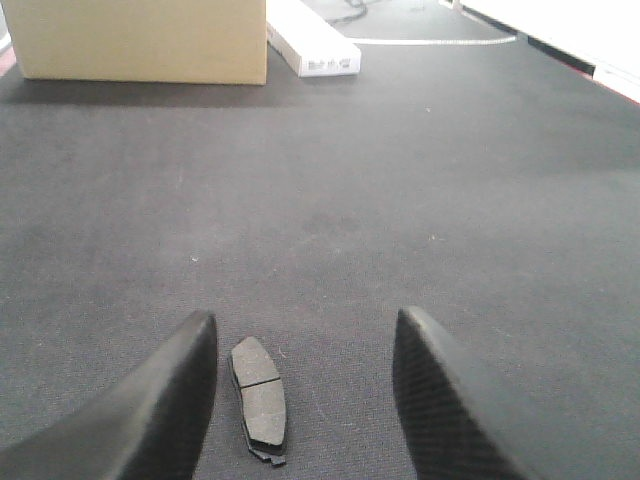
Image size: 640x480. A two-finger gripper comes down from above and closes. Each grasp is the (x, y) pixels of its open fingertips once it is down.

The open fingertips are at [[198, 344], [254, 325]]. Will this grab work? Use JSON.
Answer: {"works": false, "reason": "misses"}

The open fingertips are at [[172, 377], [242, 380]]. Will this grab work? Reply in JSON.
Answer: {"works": false, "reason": "finger_hits_object"}

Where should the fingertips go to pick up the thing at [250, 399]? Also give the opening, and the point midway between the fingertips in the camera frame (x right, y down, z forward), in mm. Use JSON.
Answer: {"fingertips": [[223, 402], [294, 385]], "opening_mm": 57, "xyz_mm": [-38, 139, 391]}

